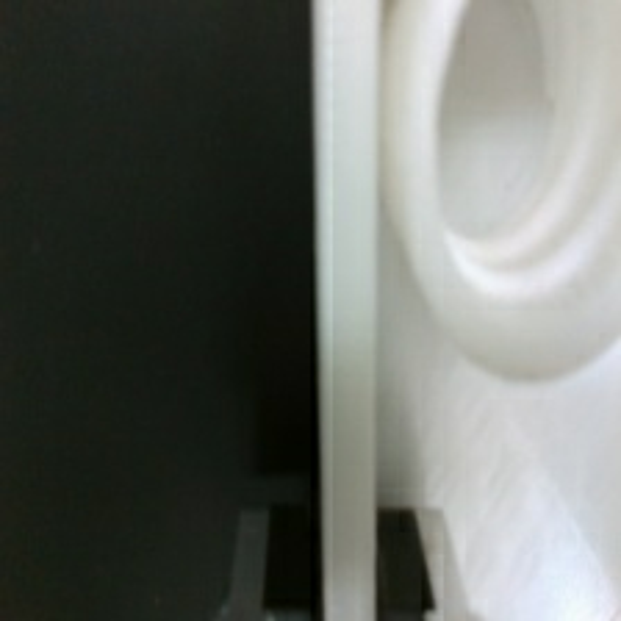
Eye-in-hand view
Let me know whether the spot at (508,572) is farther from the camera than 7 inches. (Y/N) N
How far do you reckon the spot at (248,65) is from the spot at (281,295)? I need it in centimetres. About 2.4 centimetres, straight-line.
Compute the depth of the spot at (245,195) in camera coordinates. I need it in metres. Roughly 0.078 metres from the viewpoint.
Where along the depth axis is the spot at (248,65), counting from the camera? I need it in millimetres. Approximately 74 millimetres.
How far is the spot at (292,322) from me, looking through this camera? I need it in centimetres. I'd say 8.2 centimetres.
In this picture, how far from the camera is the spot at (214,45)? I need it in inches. Around 2.9 inches.
